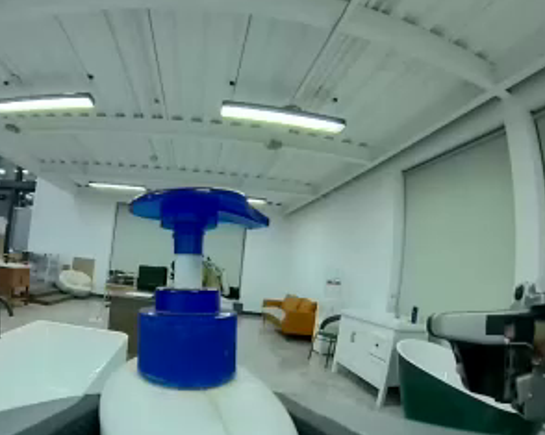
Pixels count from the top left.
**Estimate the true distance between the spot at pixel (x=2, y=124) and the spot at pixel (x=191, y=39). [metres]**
3.27 m

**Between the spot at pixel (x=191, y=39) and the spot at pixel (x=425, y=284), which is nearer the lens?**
The spot at pixel (x=191, y=39)

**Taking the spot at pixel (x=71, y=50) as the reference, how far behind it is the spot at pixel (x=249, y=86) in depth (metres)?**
0.80 m

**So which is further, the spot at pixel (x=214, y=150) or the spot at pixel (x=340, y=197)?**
The spot at pixel (x=340, y=197)

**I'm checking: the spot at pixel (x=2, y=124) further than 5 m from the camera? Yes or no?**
No

